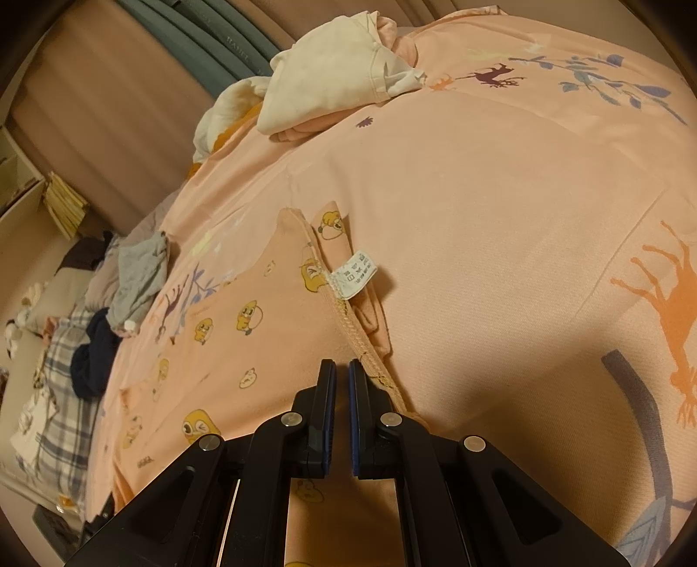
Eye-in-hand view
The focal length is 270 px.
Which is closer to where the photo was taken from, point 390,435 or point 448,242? Point 390,435.
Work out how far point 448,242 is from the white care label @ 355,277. 5.0 centimetres.
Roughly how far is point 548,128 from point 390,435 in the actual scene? 21.1 centimetres.
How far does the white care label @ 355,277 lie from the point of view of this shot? 13.4 centimetres.
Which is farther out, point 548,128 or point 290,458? Point 548,128.
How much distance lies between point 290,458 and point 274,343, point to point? 8.7 centimetres.
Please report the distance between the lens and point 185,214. 53.5 centimetres.
